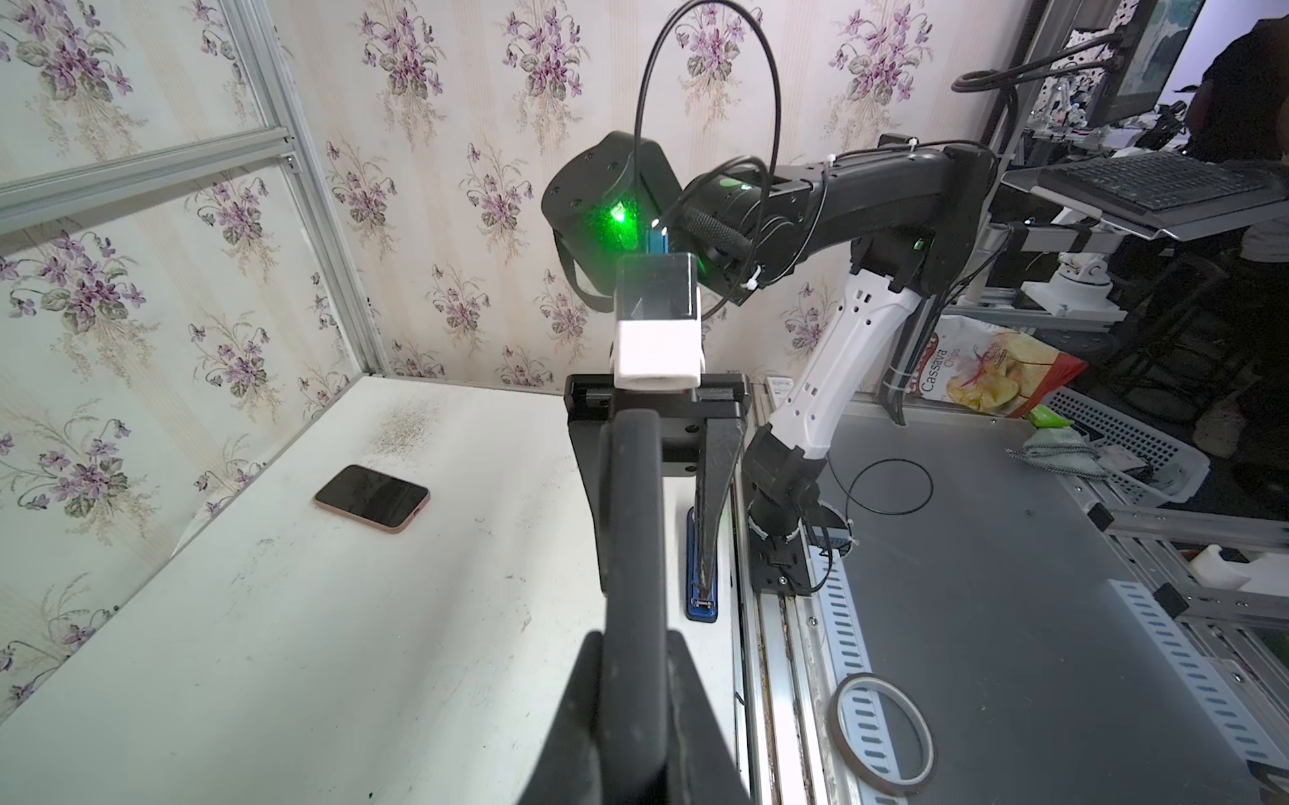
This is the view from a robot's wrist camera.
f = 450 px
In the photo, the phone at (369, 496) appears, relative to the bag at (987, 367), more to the left.
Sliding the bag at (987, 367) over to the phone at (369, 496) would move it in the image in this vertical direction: down.
